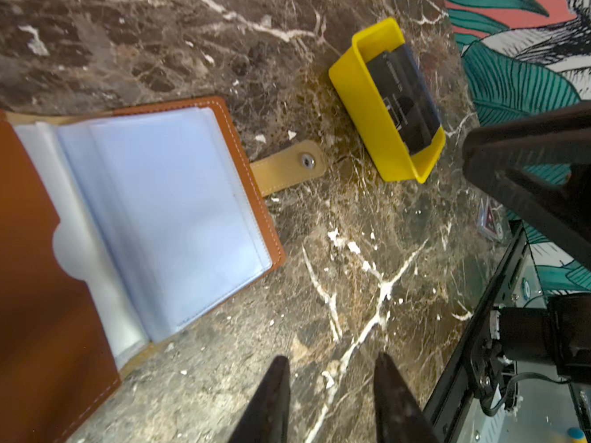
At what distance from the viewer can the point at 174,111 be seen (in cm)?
16.3

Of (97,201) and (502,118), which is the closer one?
(97,201)

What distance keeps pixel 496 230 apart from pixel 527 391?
23.4cm

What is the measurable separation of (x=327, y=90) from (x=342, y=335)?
0.621ft

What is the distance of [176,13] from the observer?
179mm

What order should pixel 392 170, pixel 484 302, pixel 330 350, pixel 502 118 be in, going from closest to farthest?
pixel 330 350
pixel 392 170
pixel 484 302
pixel 502 118

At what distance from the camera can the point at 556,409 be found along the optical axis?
0.529 meters

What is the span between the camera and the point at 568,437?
0.543m

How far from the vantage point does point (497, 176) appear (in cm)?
12.7

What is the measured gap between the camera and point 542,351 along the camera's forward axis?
1.095 feet

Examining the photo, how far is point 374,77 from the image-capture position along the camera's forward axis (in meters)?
0.253

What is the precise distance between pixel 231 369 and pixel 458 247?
1.065 ft

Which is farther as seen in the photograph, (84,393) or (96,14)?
(96,14)

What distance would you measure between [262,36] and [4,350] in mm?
210

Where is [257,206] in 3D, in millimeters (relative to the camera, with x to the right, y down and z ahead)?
(-22, -9, 189)

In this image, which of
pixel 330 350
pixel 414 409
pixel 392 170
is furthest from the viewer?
pixel 392 170

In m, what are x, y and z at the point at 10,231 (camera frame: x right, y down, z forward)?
(-0.090, 0.002, 0.107)

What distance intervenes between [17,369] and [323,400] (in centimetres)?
16.4

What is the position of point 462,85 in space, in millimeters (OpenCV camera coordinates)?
(296, -225, 481)

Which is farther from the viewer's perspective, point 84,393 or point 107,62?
point 107,62

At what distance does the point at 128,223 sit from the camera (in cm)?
14.3

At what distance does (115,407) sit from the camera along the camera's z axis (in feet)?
0.465

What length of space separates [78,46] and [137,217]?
0.268 ft
